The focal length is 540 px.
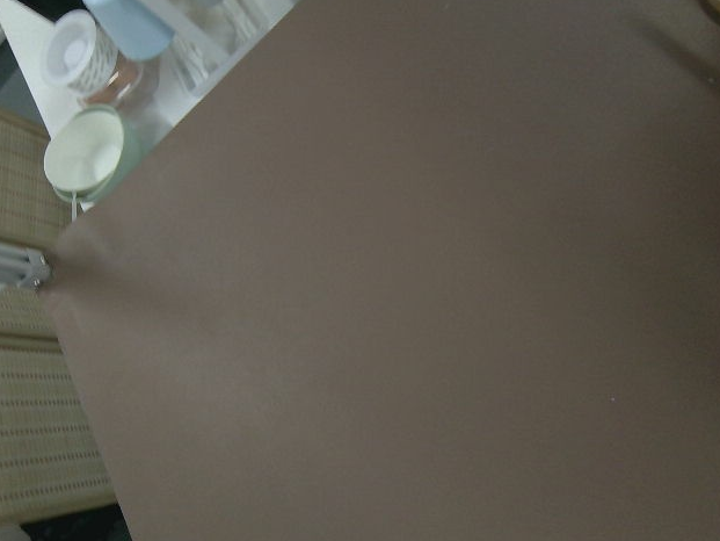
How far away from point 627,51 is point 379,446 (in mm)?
365

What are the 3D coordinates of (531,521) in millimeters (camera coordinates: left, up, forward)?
(-118, -172, 367)

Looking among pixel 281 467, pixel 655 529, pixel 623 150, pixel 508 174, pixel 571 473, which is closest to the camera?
pixel 655 529

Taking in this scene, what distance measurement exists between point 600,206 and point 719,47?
5.53 inches

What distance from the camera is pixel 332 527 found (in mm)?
436

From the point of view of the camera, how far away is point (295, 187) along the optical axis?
21.24 inches

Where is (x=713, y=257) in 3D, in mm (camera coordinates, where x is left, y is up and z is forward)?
(-235, 9, 355)

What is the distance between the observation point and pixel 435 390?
1.385ft

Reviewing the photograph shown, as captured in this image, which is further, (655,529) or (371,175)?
(371,175)

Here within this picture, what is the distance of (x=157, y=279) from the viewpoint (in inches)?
23.88

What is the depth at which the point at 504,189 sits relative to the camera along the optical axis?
434 mm

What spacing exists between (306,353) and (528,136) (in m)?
0.265

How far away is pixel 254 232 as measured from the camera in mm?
551

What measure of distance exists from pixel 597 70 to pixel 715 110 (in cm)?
9.0

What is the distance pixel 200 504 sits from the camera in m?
0.505

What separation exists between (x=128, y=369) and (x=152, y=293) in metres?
0.088

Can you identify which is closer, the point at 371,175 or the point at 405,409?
the point at 405,409

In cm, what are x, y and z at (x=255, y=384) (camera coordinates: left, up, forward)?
(9.8, -10.8, 50.7)

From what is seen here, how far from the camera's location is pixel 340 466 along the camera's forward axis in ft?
1.465

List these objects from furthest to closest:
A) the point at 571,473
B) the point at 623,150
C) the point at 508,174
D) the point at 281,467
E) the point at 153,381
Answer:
the point at 153,381 → the point at 281,467 → the point at 508,174 → the point at 623,150 → the point at 571,473

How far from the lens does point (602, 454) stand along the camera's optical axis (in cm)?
35.8

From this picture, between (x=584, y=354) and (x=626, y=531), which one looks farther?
(x=584, y=354)

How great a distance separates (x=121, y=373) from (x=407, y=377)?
1.139 feet
